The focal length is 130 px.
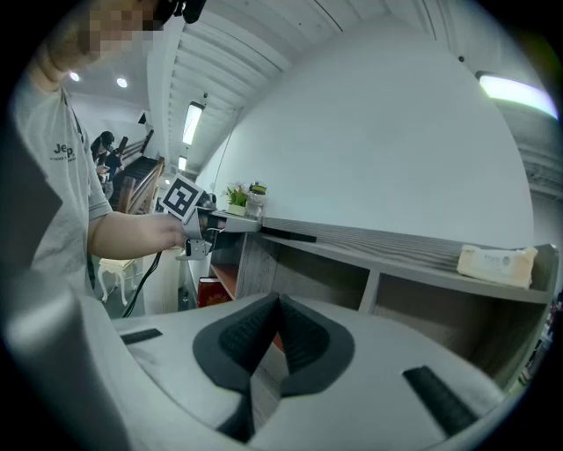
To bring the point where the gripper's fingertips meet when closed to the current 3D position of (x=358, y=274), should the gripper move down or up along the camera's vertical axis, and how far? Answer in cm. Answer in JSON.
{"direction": "down", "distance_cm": 5.1}

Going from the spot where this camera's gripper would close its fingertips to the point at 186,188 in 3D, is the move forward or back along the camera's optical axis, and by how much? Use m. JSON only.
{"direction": "forward", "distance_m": 0.082}

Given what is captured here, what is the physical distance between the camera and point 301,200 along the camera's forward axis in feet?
1.34

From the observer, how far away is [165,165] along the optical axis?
3.40 m

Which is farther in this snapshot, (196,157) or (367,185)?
(196,157)

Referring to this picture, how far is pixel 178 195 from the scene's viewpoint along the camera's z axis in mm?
186

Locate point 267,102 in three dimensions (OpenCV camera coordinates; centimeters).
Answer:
(-10.9, -98.1, 84.1)

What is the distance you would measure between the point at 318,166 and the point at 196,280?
61.26 inches

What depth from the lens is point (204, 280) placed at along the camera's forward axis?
0.52m

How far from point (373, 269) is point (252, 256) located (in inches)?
11.88

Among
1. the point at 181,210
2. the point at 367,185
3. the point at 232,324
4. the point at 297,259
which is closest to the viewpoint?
the point at 232,324

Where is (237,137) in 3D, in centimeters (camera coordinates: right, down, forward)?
(-43.4, -87.0, 115.4)

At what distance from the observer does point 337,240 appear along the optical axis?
28.9 cm

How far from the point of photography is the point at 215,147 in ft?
6.83

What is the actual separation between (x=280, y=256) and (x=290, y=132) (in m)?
0.53

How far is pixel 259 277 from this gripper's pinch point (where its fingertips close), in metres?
0.31

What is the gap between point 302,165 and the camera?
0.43m

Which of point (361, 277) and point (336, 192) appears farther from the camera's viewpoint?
point (336, 192)

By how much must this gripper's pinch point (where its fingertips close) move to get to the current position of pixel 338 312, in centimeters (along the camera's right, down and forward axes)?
(4.6, 0.7, -2.9)

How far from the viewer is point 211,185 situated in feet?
4.65

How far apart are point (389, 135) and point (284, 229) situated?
1.287 feet

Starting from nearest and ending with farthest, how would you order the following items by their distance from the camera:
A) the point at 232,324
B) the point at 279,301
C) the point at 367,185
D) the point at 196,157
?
the point at 232,324, the point at 279,301, the point at 367,185, the point at 196,157

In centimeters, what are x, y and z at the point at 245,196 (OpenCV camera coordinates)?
(-15.0, -11.9, 54.4)

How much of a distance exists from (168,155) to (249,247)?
4.51 m

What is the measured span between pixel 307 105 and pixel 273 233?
0.62 m

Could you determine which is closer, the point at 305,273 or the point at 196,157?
the point at 305,273

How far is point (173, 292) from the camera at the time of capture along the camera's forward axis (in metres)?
0.77
